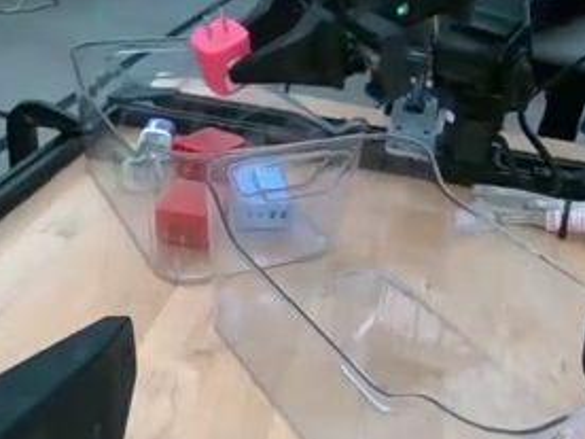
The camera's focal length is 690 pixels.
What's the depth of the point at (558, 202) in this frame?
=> That's 61.1 centimetres.
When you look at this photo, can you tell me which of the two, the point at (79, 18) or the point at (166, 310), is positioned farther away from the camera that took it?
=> Farther: the point at (79, 18)
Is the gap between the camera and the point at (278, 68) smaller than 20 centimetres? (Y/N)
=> N
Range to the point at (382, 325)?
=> It's roughly 47.0 centimetres from the lens.
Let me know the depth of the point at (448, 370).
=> It's 43.7 centimetres away.
